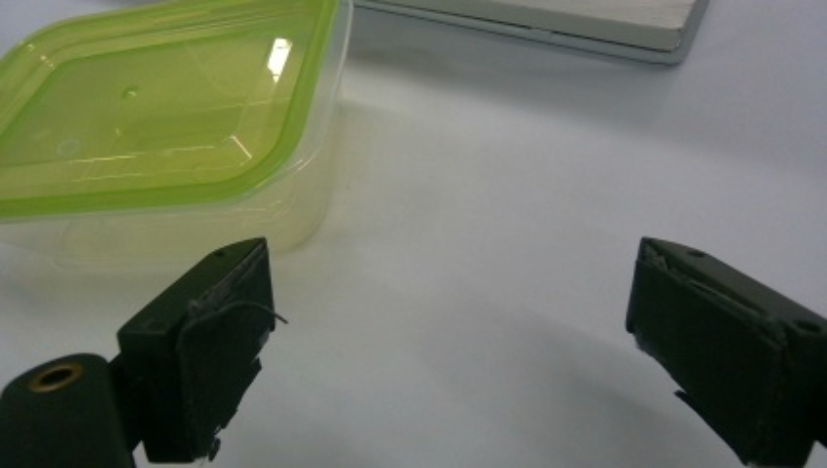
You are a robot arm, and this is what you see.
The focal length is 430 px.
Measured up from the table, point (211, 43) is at 45mm.
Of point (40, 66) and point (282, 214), point (282, 214) is lower.
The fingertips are 31mm off the table.
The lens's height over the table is 130mm.
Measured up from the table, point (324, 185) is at 0mm.
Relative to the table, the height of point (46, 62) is 47mm.
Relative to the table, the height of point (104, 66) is 45mm.
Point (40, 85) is 45mm above the table.
